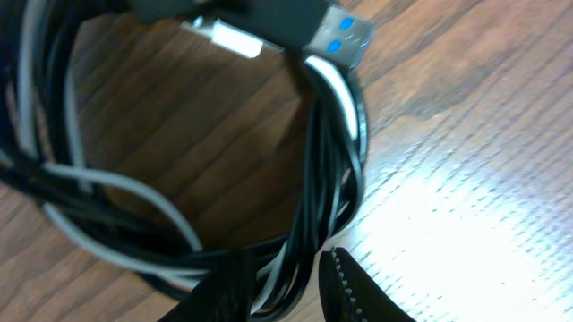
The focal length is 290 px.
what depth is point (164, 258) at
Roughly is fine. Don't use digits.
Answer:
Ten centimetres
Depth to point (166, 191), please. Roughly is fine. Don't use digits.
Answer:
Eleven centimetres
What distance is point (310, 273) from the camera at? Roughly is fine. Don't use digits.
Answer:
Ten centimetres
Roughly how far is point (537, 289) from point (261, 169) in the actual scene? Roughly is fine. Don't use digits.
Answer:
Eleven centimetres
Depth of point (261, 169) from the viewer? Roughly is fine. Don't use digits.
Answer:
Ten centimetres
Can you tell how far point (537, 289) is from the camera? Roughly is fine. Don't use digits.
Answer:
Eleven centimetres
